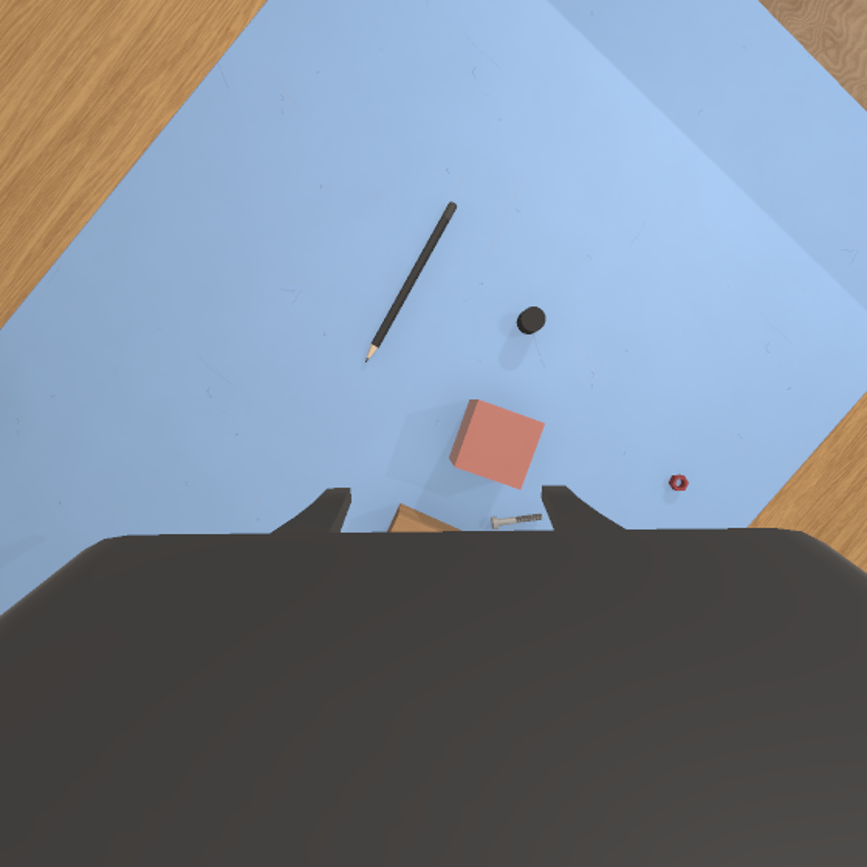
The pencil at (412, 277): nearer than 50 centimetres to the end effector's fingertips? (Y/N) Y
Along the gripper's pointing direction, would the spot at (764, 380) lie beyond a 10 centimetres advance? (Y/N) Y
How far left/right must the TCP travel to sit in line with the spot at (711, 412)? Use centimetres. Right 23.5 centimetres
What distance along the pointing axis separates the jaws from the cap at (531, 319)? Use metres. About 0.270 metres
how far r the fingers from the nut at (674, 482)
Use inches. About 13.5 inches
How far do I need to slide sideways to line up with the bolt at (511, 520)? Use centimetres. Right 5.9 centimetres
